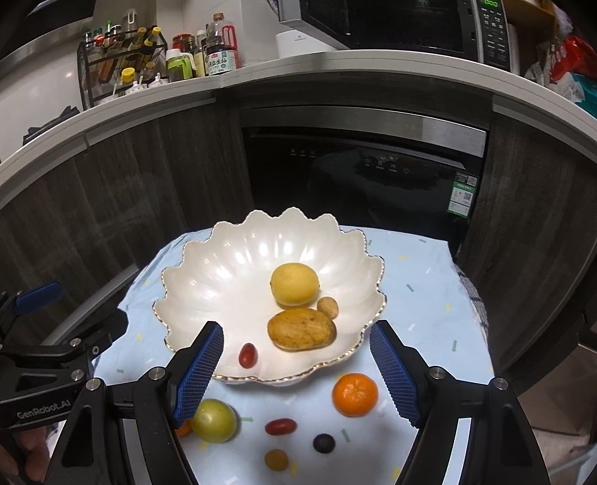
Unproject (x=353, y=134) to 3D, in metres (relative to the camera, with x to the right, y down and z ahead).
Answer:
(0.112, -0.221, 0.452)

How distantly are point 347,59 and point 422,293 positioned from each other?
408 mm

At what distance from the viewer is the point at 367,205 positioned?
20.59 inches

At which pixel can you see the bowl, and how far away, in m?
(198, 279), 0.329 m

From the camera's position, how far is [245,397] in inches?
8.51

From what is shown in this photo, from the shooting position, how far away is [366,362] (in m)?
0.241

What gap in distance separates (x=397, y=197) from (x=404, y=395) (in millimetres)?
455

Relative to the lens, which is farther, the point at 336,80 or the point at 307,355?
the point at 336,80

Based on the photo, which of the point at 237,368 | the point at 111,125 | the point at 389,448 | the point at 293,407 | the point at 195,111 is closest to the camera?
the point at 389,448

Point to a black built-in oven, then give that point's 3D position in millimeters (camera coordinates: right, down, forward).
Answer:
(365, 172), at (141, -148, 481)

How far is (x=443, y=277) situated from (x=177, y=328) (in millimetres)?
373

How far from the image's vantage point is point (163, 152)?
0.486 m

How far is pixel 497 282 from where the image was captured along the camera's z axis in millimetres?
392

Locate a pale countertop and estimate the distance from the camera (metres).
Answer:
(332, 65), 0.356 metres

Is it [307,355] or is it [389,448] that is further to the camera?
[307,355]

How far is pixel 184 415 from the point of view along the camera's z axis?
60 mm

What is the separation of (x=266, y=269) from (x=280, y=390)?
0.191 m

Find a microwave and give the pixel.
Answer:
[403, 21]

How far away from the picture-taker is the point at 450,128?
32.3cm

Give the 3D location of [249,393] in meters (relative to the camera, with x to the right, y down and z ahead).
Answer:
(-0.053, 0.161, 0.221)

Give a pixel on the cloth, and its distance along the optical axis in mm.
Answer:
(418,286), 320 mm

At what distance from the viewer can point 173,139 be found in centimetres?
49.7
